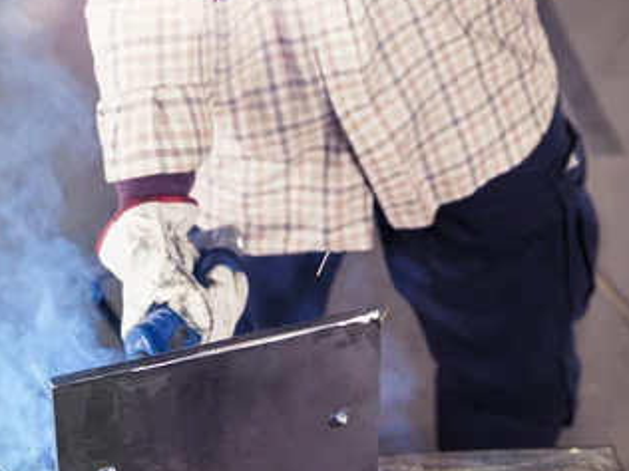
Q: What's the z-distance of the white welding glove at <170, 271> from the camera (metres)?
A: 1.54 m
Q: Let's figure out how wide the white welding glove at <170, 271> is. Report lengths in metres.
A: 0.13 m
